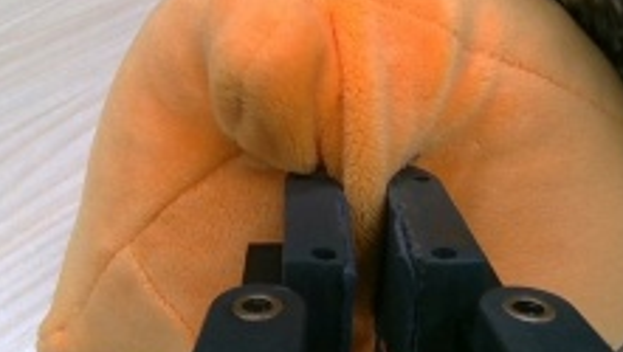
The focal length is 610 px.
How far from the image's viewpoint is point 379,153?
9.4 cm

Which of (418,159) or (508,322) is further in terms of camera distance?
(418,159)

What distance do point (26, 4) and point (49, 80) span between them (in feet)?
0.197

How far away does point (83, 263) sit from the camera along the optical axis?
0.116m

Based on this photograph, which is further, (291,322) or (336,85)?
(336,85)

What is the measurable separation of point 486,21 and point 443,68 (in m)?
0.011

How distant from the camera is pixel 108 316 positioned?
0.115 m

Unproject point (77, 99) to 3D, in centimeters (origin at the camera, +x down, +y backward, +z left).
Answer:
(-3.2, -25.5, 9.8)

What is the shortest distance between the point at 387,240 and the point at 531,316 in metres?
0.027

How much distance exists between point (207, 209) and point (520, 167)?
0.054 meters

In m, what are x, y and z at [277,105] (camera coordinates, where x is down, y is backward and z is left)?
(-0.010, -0.092, 0.005)

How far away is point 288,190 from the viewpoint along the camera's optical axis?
0.095 metres

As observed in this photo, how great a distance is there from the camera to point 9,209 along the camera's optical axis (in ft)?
0.723

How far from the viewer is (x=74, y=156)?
0.774ft

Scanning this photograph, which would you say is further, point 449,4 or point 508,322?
point 449,4

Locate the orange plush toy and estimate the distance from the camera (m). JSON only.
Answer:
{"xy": [342, 111], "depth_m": 0.094}

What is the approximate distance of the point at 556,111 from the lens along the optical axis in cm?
10.0

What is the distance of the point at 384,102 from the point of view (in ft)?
0.306
